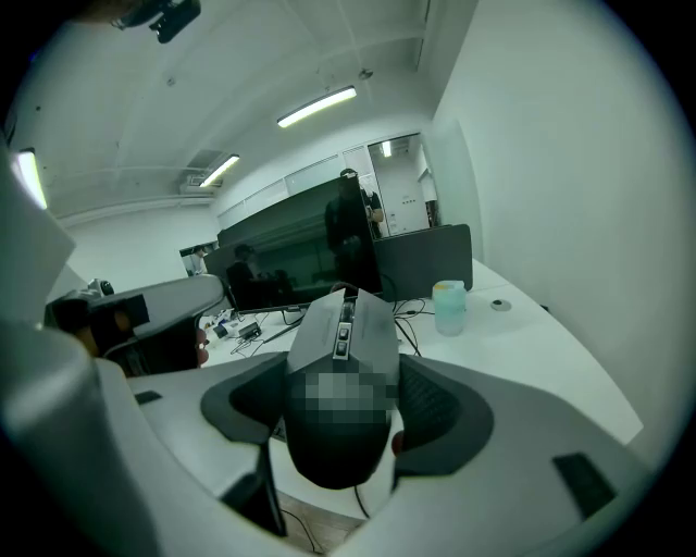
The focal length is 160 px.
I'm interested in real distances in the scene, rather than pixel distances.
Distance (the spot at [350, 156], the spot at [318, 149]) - 0.62 meters
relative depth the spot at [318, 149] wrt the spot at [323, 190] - 2.03 meters
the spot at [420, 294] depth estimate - 0.56 meters
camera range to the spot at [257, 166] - 2.81 meters
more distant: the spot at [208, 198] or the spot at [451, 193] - The spot at [208, 198]
